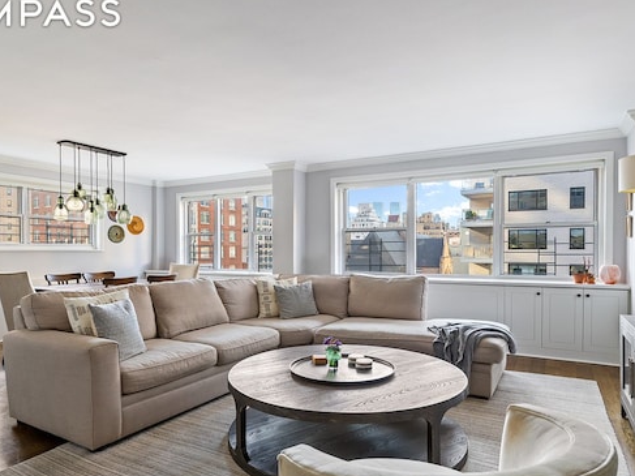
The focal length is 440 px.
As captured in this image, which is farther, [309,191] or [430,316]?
[309,191]

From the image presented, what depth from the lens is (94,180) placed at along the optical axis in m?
6.93

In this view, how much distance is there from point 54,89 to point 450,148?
419 cm

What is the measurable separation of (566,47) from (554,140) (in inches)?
96.5

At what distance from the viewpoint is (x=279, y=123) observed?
4.32 meters

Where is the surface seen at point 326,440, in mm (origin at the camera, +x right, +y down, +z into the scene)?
(54, 1201, 2568)

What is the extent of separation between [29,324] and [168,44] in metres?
2.08

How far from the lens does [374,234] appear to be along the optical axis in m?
6.20

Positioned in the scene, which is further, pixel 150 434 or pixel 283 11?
pixel 150 434

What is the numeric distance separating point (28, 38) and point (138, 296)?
1.93 m

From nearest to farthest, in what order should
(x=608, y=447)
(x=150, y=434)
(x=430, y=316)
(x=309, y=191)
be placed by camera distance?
(x=608, y=447)
(x=150, y=434)
(x=430, y=316)
(x=309, y=191)

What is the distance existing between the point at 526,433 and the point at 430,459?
3.49 feet

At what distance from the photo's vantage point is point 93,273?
6513 millimetres

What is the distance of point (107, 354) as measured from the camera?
8.31ft

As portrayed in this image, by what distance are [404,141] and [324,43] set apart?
104 inches

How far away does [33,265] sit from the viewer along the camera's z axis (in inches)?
233

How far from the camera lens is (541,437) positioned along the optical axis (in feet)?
3.68

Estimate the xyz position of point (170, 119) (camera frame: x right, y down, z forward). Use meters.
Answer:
(-1.39, -1.12, 4.14)

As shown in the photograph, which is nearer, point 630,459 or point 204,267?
point 630,459

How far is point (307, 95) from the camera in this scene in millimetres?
3558

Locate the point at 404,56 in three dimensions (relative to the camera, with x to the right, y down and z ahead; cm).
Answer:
(55, -115, 285)

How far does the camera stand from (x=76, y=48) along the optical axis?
2.67 m

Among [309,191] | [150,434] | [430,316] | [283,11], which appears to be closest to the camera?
[283,11]
